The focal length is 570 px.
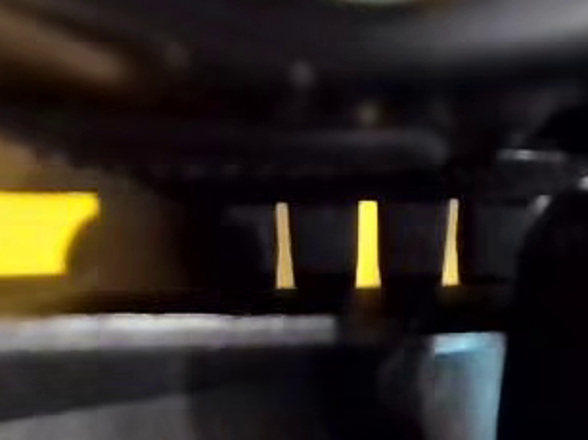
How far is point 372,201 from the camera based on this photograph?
0.088 meters

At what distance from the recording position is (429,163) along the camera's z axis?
6.4cm

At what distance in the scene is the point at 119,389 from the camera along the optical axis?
9.5cm

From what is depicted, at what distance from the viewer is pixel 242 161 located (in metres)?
0.066

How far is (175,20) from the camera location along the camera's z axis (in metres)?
0.050

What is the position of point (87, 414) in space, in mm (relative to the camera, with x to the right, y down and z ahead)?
(-32, 31, 93)

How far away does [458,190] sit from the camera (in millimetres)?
76

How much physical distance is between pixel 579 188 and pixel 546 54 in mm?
16

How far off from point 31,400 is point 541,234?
3.09 inches

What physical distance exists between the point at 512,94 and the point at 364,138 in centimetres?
1.5

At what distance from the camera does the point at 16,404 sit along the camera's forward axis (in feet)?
0.298

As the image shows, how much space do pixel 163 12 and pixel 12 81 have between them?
0.70 inches

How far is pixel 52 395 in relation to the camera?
0.092 meters

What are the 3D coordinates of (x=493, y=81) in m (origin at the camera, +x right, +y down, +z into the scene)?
(0.018, -0.012, 0.051)

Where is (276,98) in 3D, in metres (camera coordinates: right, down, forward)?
(-0.001, -0.011, 0.055)

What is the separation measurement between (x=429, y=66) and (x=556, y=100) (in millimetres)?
13

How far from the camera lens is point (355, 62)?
0.051 metres
